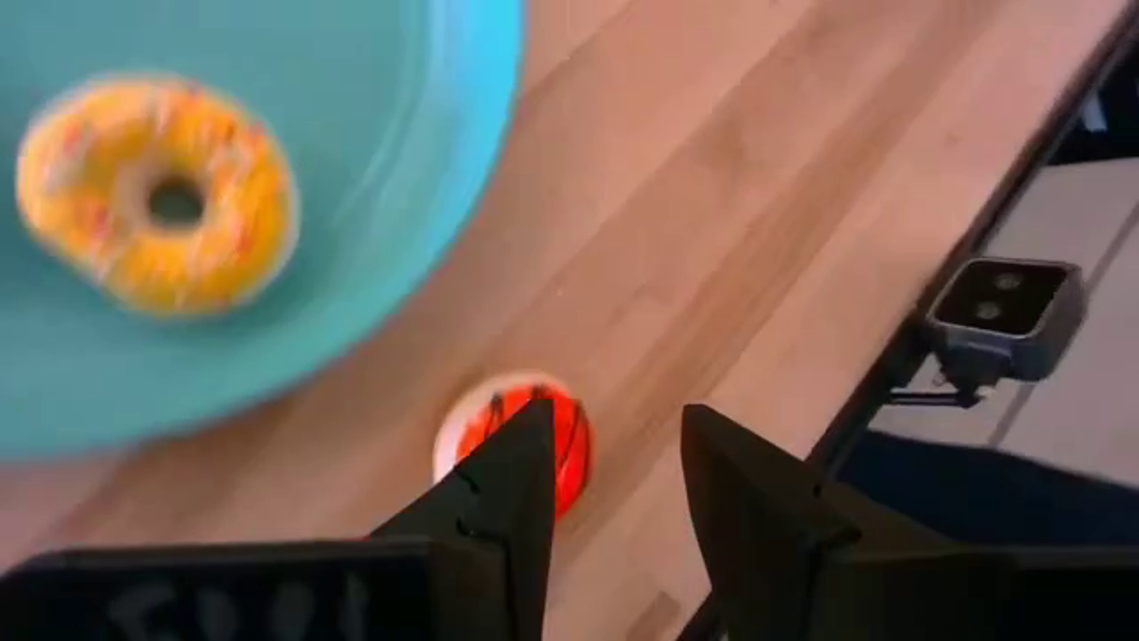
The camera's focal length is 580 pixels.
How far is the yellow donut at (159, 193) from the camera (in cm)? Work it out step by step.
Actual size ≈ 4.5 cm
Opposite edges: (94, 281), (227, 100)
Size in the image = √((227 - 94)² + (281 - 100)²) = 225 px
Depth = focal length · actual size / size in the image = 580 · 4.5 / 225 = 11.6 cm
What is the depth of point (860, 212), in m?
0.247
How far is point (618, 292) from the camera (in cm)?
19.4
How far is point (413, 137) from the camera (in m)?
0.151
